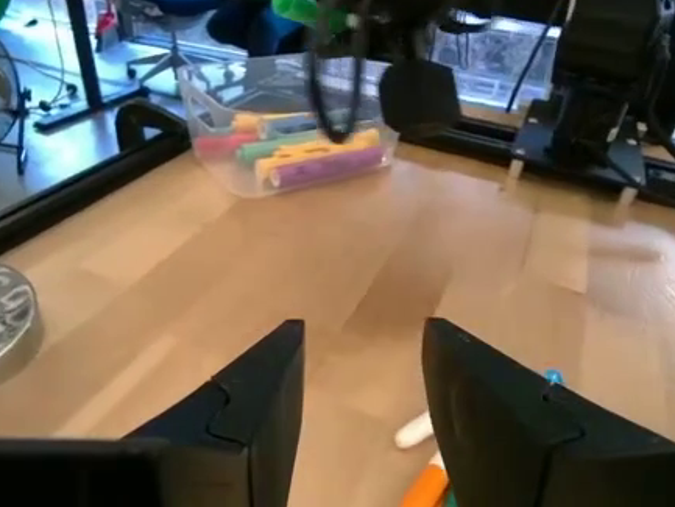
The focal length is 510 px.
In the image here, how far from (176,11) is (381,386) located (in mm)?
3004

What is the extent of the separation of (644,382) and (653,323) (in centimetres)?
6.5

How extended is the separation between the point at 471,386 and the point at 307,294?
0.269 m

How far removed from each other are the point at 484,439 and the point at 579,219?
440mm

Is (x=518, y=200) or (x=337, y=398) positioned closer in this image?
(x=337, y=398)

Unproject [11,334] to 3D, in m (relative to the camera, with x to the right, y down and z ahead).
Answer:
(-0.177, 0.044, 0.266)

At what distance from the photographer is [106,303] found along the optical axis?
12.58 inches

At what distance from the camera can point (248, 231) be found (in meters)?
0.403

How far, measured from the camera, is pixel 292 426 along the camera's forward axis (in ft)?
0.274

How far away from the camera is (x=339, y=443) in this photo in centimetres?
25.2

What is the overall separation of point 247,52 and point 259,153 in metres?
2.428

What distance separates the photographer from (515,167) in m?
0.520

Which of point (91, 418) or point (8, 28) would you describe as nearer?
point (91, 418)

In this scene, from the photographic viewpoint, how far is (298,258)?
1.242 ft

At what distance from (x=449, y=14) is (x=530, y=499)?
0.320 metres

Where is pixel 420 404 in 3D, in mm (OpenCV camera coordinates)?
(45, 83, 276)

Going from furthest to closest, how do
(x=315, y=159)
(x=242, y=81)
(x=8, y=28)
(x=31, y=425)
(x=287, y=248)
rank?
(x=8, y=28)
(x=242, y=81)
(x=315, y=159)
(x=287, y=248)
(x=31, y=425)

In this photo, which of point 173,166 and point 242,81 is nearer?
point 173,166

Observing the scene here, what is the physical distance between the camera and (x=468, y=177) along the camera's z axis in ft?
1.702

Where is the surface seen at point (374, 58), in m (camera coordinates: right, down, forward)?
(0.026, -0.135, 0.352)

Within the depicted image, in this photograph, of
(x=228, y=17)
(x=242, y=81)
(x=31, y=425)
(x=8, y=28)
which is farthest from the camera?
(x=8, y=28)

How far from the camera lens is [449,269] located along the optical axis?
38.4cm

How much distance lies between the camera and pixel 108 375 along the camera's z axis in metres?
0.274
